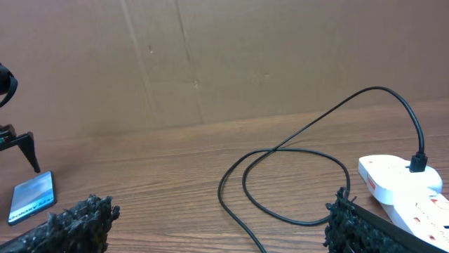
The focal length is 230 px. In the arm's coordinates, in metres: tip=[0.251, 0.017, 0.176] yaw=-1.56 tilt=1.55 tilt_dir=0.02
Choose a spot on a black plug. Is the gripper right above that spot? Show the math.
Black plug: at (418, 162)
Where the gripper would land: below the picture
Error right in the picture ≈ 0.210 m
Error up in the picture ≈ 0.150 m
Picture right, in the arm's axes = (cos(yaw), sin(yaw)) = (cos(-1.56), sin(-1.56)) = (0.011, -1.000)
Picture up, in the arm's axes = (-sin(yaw), cos(yaw)) = (1.000, 0.011)
Move = error right × picture right + error up × picture up = 0.210 × (0.011, -1.000) + 0.150 × (1.000, 0.011) = (0.152, -0.208) m
New position = tip + move = (0.251, 0.017) + (0.152, -0.208) = (0.403, -0.191) m
Length of the move = √(0.152² + (-0.208)²) = 0.258 m
Lined up (within 0.02 m)? 0.258 ≥ 0.02, so no
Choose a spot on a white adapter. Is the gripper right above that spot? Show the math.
White adapter: at (405, 190)
Where the gripper would land: below the picture
Error right in the picture ≈ 0.188 m
Error up in the picture ≈ 0.134 m
Picture right, in the arm's axes = (cos(yaw), sin(yaw)) = (cos(-1.56), sin(-1.56)) = (0.011, -1.000)
Picture up, in the arm's axes = (-sin(yaw), cos(yaw)) = (1.000, 0.011)
Move = error right × picture right + error up × picture up = 0.188 × (0.011, -1.000) + 0.134 × (1.000, 0.011) = (0.136, -0.187) m
New position = tip + move = (0.251, 0.017) + (0.136, -0.187) = (0.387, -0.170) m
Length of the move = √(0.136² + (-0.187)²) = 0.231 m
Lined up (within 0.02 m)? 0.231 ≥ 0.02, so no
